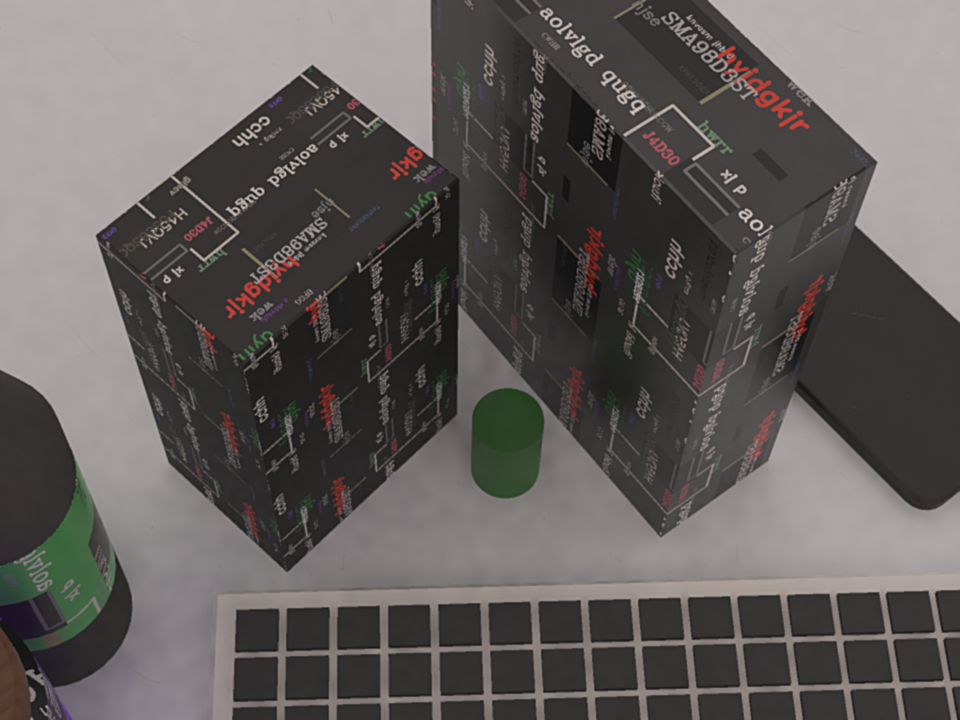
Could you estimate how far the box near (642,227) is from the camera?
About 21.4in.

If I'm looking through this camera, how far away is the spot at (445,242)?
About 23.1in.

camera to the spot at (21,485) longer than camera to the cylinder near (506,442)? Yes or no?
No.

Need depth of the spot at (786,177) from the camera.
About 20.3in.

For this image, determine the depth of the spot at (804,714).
About 24.8in.

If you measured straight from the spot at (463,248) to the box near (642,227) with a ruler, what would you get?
About 6.2in.

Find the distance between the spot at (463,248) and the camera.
About 27.2in.

